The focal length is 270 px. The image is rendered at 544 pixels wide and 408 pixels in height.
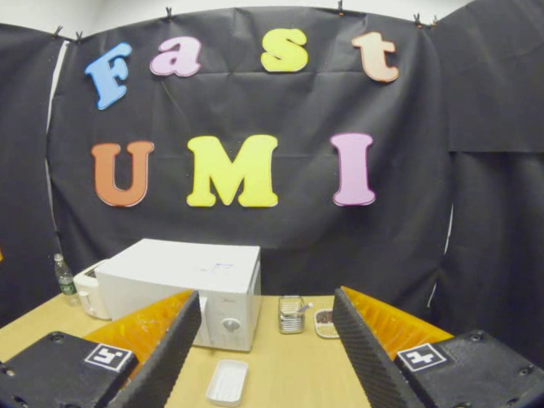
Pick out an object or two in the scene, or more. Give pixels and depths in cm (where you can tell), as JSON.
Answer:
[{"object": "white rectangular tray", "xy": [228, 382], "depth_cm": 45.3}, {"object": "closed white box-shaped microwave oven", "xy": [190, 267], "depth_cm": 62.8}, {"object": "light wooden table", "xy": [296, 397]}]

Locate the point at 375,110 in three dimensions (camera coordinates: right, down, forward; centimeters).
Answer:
(41.4, -41.1, 91.3)

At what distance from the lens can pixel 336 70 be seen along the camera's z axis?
0.919 metres

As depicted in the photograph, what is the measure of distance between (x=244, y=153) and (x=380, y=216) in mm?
605

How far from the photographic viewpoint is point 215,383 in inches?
17.46

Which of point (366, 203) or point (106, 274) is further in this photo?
point (366, 203)

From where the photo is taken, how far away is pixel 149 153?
3.195 feet

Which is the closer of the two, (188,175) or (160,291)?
(160,291)

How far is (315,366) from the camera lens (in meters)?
0.525

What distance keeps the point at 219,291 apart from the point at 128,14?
1.540m

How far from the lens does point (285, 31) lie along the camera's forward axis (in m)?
0.891

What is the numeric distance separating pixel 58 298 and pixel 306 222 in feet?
3.397

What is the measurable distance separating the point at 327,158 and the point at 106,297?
91.5 centimetres

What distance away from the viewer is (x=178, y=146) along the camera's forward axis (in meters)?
0.986

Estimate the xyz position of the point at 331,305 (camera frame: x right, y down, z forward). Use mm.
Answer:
(211, 403, 835)

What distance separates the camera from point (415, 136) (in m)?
0.919

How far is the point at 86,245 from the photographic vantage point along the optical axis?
3.347 ft
